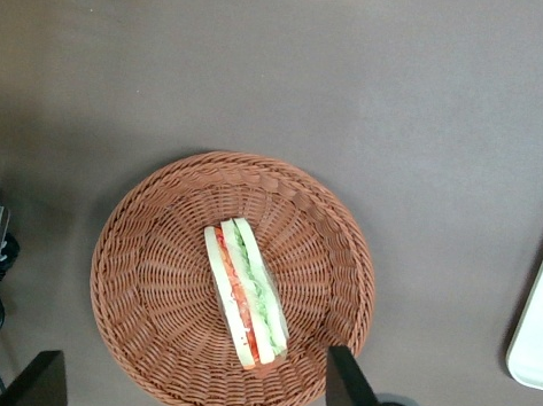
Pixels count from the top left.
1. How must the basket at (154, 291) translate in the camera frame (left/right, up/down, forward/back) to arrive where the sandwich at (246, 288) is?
11 cm right / 2 cm up / 8 cm back.
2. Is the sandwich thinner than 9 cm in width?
Yes.
